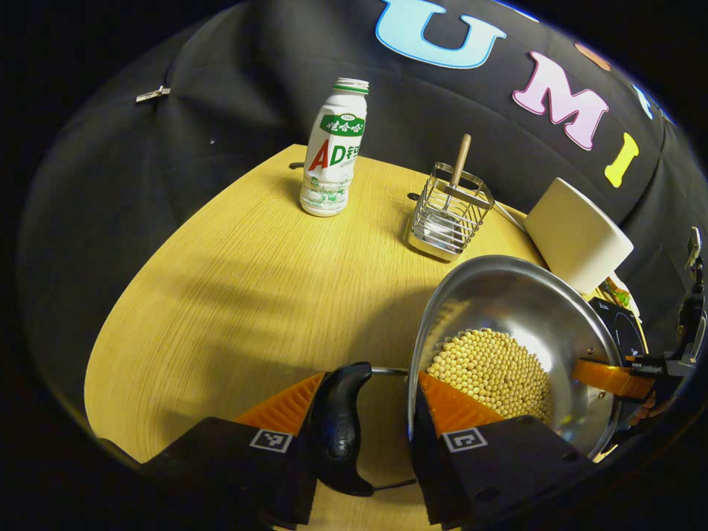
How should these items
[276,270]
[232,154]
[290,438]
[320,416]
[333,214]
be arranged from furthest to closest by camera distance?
[232,154]
[333,214]
[276,270]
[320,416]
[290,438]

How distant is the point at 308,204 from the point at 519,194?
0.657 metres

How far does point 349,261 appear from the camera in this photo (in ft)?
0.806

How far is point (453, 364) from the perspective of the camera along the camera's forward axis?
0.173 m

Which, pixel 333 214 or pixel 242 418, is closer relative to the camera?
pixel 242 418

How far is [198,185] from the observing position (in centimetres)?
53.3

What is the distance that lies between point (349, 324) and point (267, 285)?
0.081 metres

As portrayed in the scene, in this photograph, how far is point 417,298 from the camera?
0.230m

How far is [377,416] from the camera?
13.7cm

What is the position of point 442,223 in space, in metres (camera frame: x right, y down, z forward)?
(0.106, -0.059, 0.271)

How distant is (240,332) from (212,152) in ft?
1.968

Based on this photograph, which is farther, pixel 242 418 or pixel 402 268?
pixel 402 268

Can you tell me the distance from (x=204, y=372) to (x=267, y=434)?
10.2 centimetres

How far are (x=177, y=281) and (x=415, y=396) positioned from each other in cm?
21.5

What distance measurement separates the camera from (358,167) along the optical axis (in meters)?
0.446

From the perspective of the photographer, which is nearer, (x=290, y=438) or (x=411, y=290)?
(x=290, y=438)

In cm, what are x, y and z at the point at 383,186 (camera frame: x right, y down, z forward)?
(5.0, -15.9, 39.9)

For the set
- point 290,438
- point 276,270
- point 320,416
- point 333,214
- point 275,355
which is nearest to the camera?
point 290,438

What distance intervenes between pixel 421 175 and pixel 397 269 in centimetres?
35.4

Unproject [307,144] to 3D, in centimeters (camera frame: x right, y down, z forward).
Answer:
(-12.1, -33.6, 50.8)

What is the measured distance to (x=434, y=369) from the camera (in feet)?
0.545

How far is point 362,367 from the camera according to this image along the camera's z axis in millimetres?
127

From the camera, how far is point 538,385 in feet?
0.531
